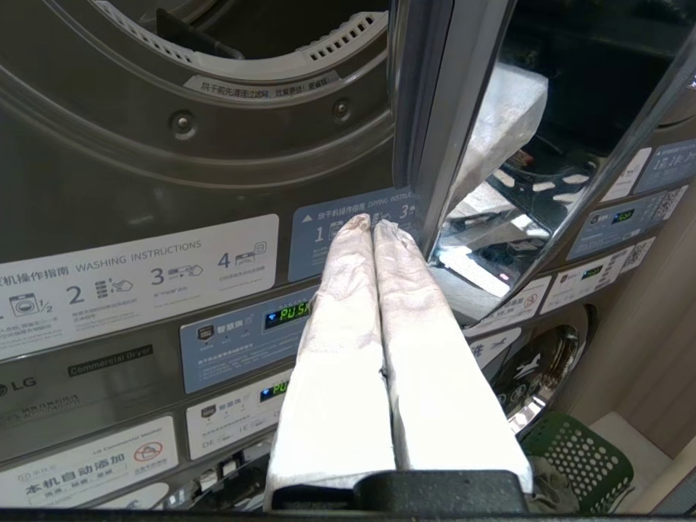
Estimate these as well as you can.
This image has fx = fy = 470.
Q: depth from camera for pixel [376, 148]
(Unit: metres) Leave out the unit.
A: 0.512
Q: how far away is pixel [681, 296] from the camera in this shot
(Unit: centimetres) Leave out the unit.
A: 147.9
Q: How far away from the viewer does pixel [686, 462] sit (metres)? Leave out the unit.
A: 1.222
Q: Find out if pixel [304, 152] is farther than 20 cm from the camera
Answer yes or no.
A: Yes
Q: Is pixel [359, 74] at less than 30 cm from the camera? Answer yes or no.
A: No
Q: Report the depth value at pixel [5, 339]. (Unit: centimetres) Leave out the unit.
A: 38.0
